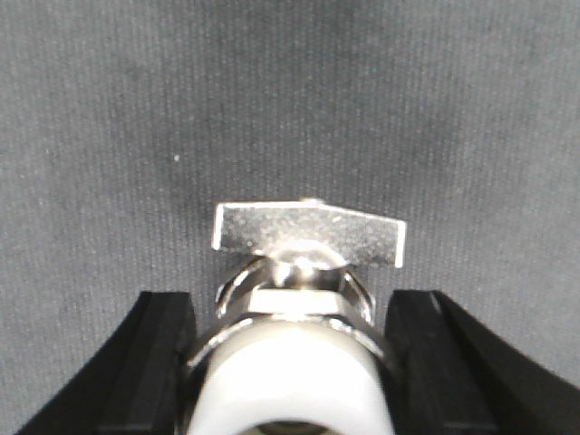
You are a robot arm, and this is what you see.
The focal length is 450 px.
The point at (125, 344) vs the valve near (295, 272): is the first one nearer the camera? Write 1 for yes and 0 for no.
1

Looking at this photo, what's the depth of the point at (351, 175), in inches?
The z-distance from the camera to the point at (351, 175) is 6.7 in.

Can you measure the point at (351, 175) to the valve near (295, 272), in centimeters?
From the point at (351, 175) to the valve near (295, 272) it is 6.6 cm.

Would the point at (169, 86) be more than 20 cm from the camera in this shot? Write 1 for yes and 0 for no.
0

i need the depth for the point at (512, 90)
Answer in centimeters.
In this image, the depth of the point at (512, 90) is roughly 16.0 cm.

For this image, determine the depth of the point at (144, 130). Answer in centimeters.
Along the camera's viewing axis, the point at (144, 130) is 16.6 cm out.

